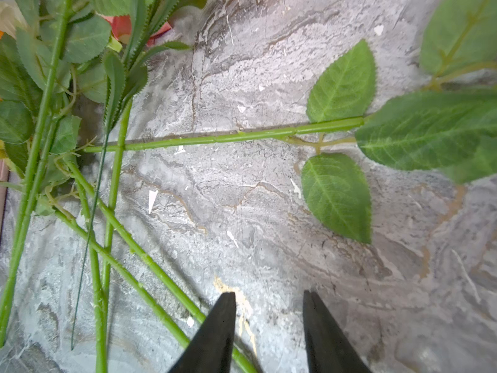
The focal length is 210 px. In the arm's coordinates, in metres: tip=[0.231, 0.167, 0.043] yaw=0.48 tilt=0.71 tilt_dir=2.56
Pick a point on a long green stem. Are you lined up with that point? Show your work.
Long green stem: pixel (175, 290)
Going straight down, the gripper lands at: (294, 281)
Gap right in the image ≈ -0.083 m
Gap up in the image ≈ -0.012 m
Image right, in the arm's axes = (cos(yaw), sin(yaw)) = (cos(0.48), sin(0.48)) = (0.887, 0.462)
Image up, in the arm's axes = (-sin(yaw), cos(yaw)) = (-0.462, 0.887)
Move = gap right × image right + gap up × image up = -0.083 × (0.887, 0.462) + (-0.012) × (-0.462, 0.887) = (-0.068, -0.049) m
New position = tip + move = (0.231, 0.167) + (-0.068, -0.049) = (0.163, 0.118) m
Length of the move = √((-0.068)² + (-0.049)²) = 0.084 m
Lined up (within 0.02 m)? 0.084 ≥ 0.02, so no
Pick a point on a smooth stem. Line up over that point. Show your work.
Smooth stem: pixel (95, 271)
Going straight down, the gripper lands at: (294, 281)
Gap right in the image ≈ -0.172 m
Gap up in the image ≈ -0.007 m (measured in the arm's xy plane; from this camera angle, the point appears above the landing spot)
Image right, in the arm's axes = (cos(yaw), sin(yaw)) = (cos(0.48), sin(0.48)) = (0.887, 0.462)
Image up, in the arm's axes = (-sin(yaw), cos(yaw)) = (-0.462, 0.887)
Move = gap right × image right + gap up × image up = -0.172 × (0.887, 0.462) + (-0.007) × (-0.462, 0.887) = (-0.149, -0.086) m
New position = tip + move = (0.231, 0.167) + (-0.149, -0.086) = (0.082, 0.081) m
Length of the move = √((-0.149)² + (-0.086)²) = 0.172 m
Lined up before moving (within 0.02 m)? 0.172 ≥ 0.02, so no
